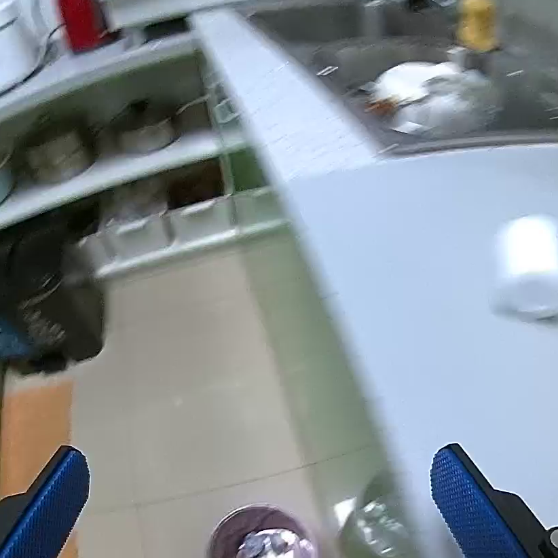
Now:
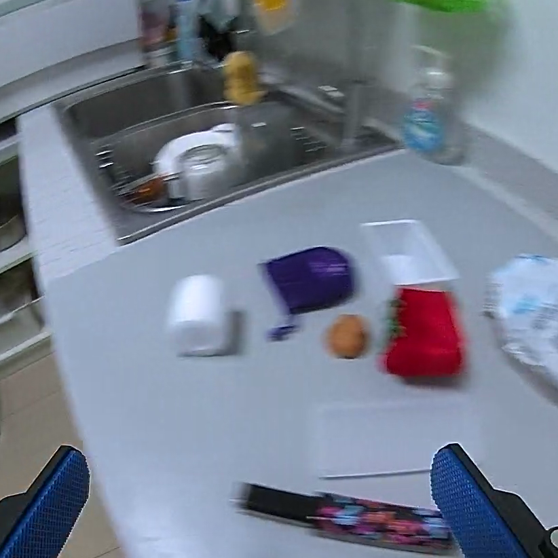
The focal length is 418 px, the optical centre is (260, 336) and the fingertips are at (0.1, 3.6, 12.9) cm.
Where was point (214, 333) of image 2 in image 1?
[554, 294]
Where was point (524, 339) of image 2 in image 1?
out of view
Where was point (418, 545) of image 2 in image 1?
out of view
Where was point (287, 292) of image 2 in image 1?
out of view
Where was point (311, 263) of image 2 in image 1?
out of view
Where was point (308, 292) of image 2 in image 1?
out of view
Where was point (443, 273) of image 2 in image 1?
out of view
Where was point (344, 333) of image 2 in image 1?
out of view
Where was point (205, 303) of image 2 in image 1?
[551, 257]
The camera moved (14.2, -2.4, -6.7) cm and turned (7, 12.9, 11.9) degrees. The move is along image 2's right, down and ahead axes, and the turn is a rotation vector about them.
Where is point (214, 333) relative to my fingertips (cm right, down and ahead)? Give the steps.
In image 1: (554, 294)
Lens distortion: too large to triangulate
Depth by eye ≈ 28.6 cm
Right of the camera = (x − centre x) × depth ÷ focal length = (214 − 260) × 28.6 ÷ 418 = -3.1 cm
Down from the camera = (y − centre y) × depth ÷ focal length = (333 − 336) × 28.6 ÷ 418 = -0.2 cm
From the fingertips = (right, down, depth) − fingertips = (-3.1, -0.2, 28.6) − (0.1, 3.6, 12.9) = (-3.2, -3.8, 15.7) cm
Would the fingertips close on that exact spot? no
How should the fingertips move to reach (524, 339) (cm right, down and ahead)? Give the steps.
In image 1: out of view, so can't triangulate
Depth by eye ≈ 25.3 cm
Right of the camera ≈ 18.7 cm
Down from the camera ≈ 0.2 cm
From the fingertips = (right, down, depth) − fingertips = (18.7, 0.2, 25.3) − (0.1, 3.6, 12.9) = (18.6, -3.4, 12.4) cm
Would the fingertips close on that exact spot? no
